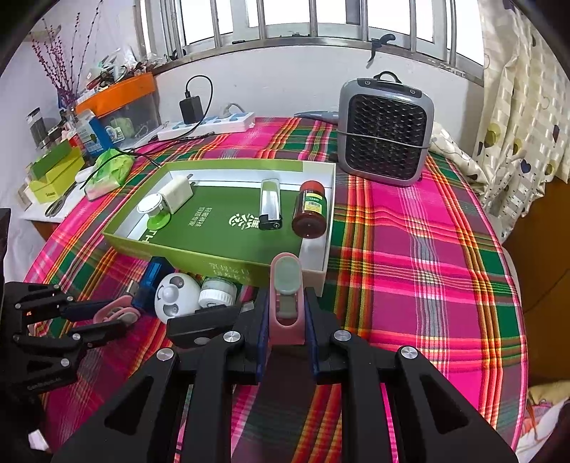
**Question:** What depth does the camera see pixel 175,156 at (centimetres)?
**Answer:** 37.7

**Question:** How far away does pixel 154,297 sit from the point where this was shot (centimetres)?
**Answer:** 16.1

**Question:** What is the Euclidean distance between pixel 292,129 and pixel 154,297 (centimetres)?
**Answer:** 39.7

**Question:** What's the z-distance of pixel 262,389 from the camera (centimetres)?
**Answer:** 12.0

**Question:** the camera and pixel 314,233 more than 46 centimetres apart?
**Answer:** no

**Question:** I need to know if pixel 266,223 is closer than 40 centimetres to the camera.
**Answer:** yes

